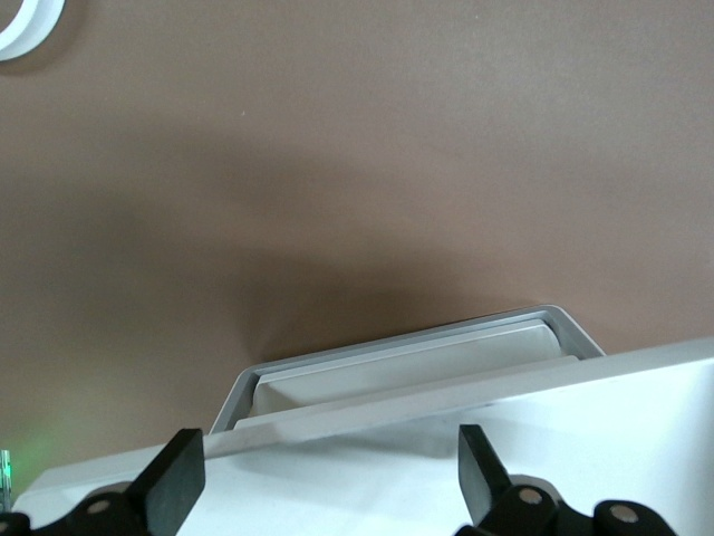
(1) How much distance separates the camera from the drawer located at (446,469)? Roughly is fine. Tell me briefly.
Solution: It's 17 centimetres away.
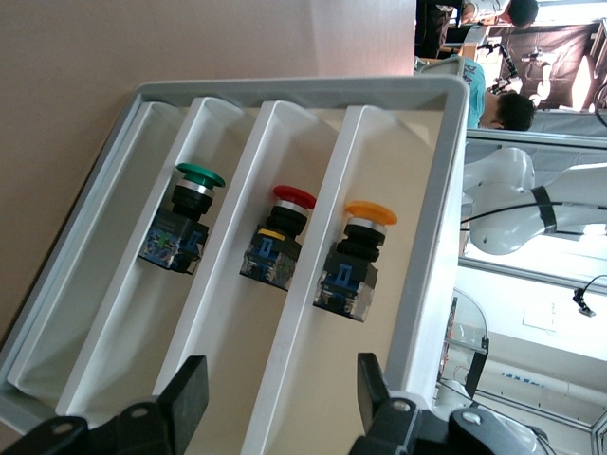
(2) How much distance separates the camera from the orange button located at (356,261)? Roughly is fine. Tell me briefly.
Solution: It's 24 centimetres away.
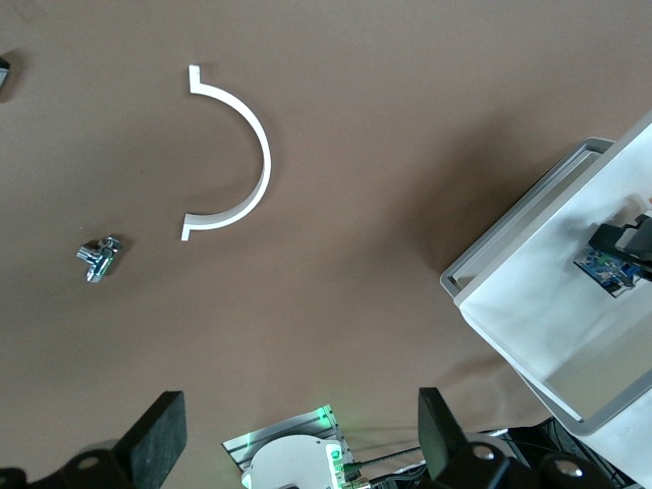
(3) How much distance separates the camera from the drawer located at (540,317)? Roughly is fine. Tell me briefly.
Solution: It's 39 centimetres away.
